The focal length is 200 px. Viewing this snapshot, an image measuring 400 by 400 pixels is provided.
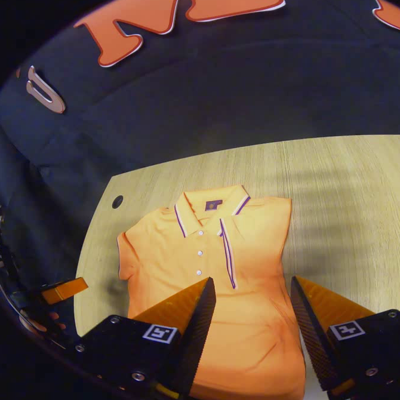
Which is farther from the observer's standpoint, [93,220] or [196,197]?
[93,220]

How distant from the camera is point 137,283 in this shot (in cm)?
39.1

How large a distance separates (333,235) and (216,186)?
0.284 m

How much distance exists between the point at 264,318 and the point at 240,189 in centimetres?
28.8

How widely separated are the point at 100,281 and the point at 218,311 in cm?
37.3

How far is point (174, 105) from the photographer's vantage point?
38.2 cm

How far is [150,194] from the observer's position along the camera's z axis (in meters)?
0.554

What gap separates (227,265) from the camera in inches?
12.54

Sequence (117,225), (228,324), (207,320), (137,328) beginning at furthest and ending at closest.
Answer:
(117,225) > (228,324) > (207,320) > (137,328)

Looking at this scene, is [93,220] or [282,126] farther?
[93,220]

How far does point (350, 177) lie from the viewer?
0.973 ft

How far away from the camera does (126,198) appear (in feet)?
1.980

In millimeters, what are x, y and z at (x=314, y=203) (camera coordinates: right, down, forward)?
(210, 8, 309)

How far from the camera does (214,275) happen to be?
320mm

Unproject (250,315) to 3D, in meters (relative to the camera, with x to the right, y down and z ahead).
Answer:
(0.068, 0.211, 0.248)

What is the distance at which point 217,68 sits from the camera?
10.81 inches

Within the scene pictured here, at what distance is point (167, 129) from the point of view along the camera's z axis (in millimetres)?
467

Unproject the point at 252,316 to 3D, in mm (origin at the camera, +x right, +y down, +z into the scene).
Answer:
(71, 212, 245)

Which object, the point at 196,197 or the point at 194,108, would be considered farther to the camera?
the point at 196,197

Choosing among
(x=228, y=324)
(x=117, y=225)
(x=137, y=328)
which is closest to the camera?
(x=137, y=328)

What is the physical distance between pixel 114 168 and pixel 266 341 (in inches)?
29.65

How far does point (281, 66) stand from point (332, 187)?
0.285 meters

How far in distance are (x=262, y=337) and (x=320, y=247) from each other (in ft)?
0.647
